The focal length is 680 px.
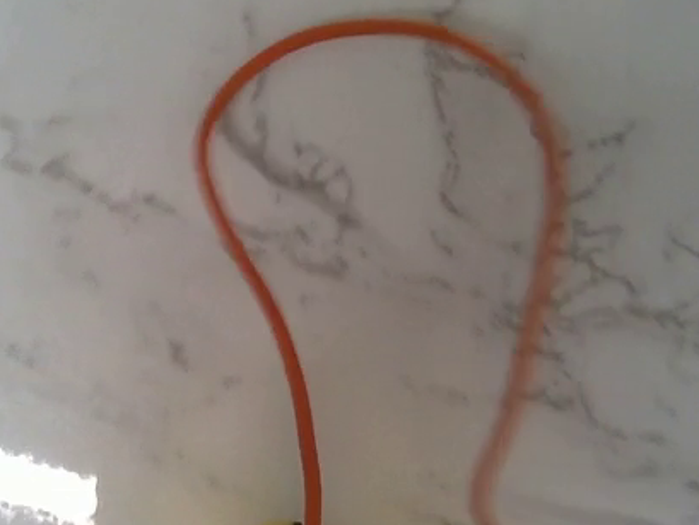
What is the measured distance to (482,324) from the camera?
9.4cm

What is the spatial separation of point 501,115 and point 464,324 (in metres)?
0.028

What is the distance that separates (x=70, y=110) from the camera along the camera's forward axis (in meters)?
0.083

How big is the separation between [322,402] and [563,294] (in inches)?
1.42

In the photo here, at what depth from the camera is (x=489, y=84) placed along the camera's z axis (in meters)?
0.088

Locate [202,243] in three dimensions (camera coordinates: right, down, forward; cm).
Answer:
(-1.9, -0.2, 8.8)

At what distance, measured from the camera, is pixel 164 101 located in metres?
0.084

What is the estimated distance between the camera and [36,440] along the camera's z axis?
0.293 ft

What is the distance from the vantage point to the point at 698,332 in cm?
9.7

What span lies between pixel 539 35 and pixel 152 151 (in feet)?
0.166

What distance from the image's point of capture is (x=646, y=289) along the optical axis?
3.75 inches

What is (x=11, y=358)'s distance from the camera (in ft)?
0.286

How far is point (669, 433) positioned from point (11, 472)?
0.094m

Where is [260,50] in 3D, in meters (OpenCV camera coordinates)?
(-0.011, -0.026, 0.085)

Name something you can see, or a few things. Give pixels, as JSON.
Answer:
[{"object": "red-orange cable", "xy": [264, 291]}]
